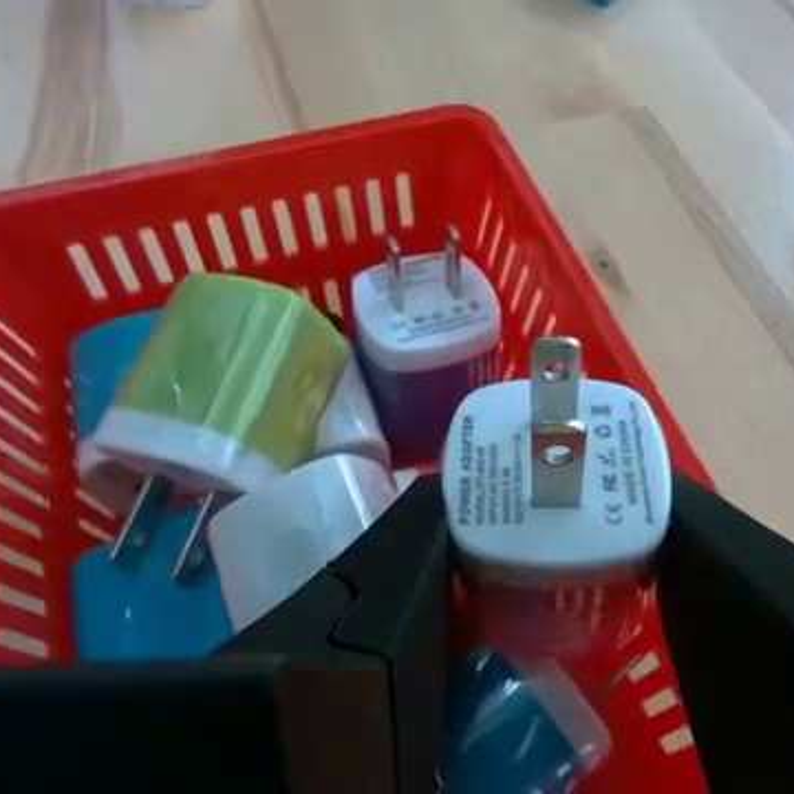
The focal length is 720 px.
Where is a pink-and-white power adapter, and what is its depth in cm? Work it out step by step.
Pixel: (554, 464)
Edge pixels: (446, 509), (669, 482)
Span in pixels = √((669 − 446)² + (509 − 482)²) = 225 px
Physical span ≈ 2.9 cm
Depth = focal length × physical span ÷ span in pixels = 720 × 2.9 ÷ 225 = 9.3 cm
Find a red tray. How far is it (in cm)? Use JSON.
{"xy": [65, 254], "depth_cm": 14.5}
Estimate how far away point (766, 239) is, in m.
0.23
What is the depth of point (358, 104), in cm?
25.0
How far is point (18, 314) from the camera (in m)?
0.14
